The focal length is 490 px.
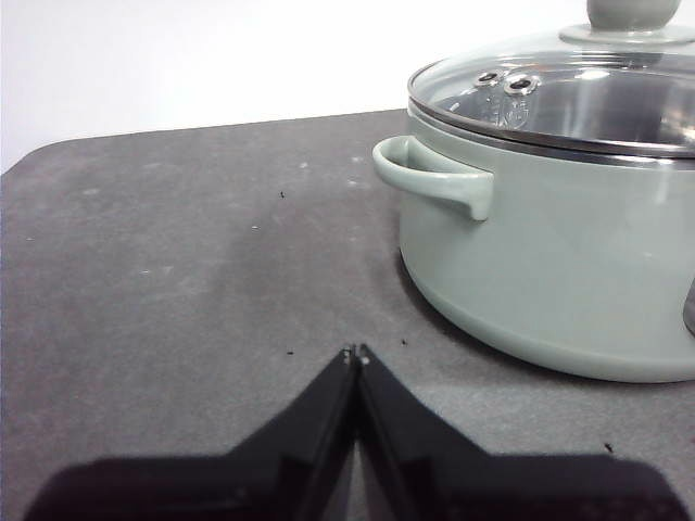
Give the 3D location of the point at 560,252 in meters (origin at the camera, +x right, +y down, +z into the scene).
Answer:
(0.094, -0.004, 0.227)

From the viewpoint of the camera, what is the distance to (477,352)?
0.301 m

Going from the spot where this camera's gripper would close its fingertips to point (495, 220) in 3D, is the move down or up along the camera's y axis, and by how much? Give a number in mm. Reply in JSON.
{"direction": "up", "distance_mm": 46}

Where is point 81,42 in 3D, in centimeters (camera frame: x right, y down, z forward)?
(-36.0, -28.8, 65.1)

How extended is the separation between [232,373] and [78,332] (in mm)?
122

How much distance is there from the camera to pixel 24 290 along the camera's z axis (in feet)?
1.250

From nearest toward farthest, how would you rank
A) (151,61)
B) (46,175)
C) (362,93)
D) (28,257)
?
1. (28,257)
2. (46,175)
3. (151,61)
4. (362,93)

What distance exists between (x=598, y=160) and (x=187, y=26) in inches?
24.79

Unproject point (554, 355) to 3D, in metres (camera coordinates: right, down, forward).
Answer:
(0.103, 0.049, 0.257)

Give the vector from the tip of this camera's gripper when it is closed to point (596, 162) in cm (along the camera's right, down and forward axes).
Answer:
(9.9, -6.8, 7.1)

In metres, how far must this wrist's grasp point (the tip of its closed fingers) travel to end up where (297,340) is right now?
0.192

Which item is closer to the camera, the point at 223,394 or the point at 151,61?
the point at 223,394

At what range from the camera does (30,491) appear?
237 millimetres

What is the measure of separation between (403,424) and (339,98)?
730 millimetres

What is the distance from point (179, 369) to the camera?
0.301 metres

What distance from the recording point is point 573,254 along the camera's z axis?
224 millimetres

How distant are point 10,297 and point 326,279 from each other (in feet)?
0.782

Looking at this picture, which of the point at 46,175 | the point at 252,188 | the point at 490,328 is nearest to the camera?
the point at 490,328

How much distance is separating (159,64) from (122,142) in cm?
11.9

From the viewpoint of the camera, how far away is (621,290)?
224 mm

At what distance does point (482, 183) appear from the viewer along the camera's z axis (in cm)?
23.3

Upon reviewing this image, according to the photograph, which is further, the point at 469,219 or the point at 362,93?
the point at 362,93

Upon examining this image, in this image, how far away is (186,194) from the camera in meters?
0.523

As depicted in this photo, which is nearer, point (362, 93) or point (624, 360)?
point (624, 360)

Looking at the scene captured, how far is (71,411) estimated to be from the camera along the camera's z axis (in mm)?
278

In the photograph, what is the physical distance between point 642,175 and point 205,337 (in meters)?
0.262

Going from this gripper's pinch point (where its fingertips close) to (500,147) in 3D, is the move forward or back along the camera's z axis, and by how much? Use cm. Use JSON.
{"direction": "forward", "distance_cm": 9.4}
